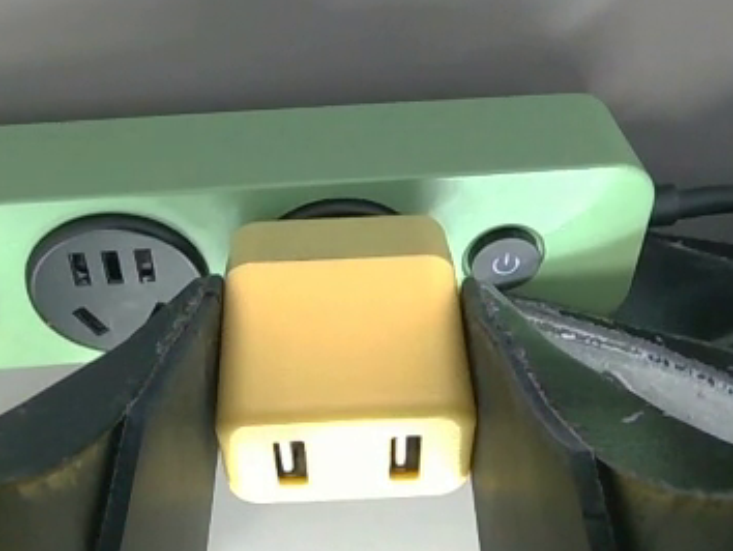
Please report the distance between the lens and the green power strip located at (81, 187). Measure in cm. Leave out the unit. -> 15.6
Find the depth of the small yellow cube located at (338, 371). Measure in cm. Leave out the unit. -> 12.8
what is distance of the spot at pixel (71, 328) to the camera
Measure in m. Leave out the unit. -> 0.168
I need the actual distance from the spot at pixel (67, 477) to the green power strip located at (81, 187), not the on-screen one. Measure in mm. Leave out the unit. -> 101
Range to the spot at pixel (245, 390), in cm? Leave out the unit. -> 12.7
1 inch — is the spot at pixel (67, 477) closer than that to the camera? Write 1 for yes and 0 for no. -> 0
